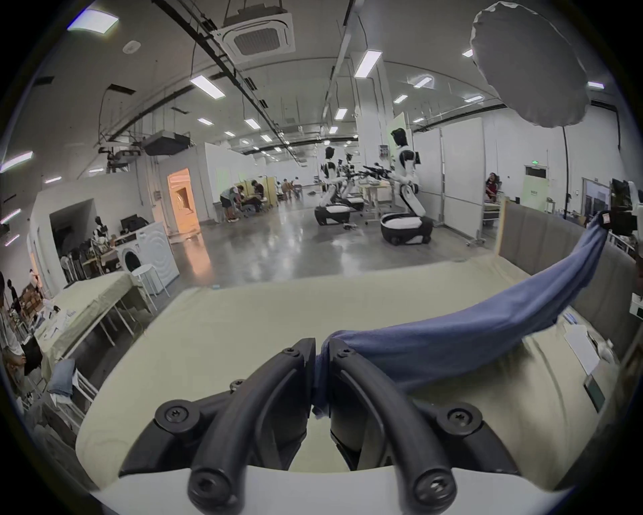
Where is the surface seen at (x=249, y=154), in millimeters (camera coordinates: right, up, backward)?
(-2992, 4321, -6772)

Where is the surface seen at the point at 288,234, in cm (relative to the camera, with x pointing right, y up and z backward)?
(-66.0, 46.5, -370.2)

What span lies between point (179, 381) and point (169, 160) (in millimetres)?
8421

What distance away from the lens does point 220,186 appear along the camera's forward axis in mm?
6437

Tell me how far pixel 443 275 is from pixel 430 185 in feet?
10.502

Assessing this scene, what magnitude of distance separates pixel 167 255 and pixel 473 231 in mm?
4413

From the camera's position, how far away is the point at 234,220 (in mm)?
6186

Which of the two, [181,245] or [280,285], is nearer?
[280,285]

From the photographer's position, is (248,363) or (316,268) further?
(316,268)

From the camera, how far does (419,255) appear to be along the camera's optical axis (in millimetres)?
2124

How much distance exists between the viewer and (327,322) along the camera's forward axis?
63.8cm

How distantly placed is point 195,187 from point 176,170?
1.174 m

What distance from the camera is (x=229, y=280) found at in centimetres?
215.9

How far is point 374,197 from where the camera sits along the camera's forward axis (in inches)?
155.75

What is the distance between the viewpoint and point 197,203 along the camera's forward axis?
605.0 cm

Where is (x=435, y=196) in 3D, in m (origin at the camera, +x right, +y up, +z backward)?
(2.164, 1.181, -3.110)

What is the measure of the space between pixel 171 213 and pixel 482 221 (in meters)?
9.153

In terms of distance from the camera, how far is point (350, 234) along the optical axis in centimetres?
319.3

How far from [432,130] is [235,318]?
3981 millimetres

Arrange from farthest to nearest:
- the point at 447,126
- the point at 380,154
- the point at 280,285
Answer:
the point at 380,154, the point at 447,126, the point at 280,285

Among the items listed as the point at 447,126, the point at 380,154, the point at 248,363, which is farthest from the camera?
the point at 380,154

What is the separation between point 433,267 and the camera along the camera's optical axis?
2.968 feet

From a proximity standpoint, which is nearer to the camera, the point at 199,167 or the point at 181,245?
the point at 181,245
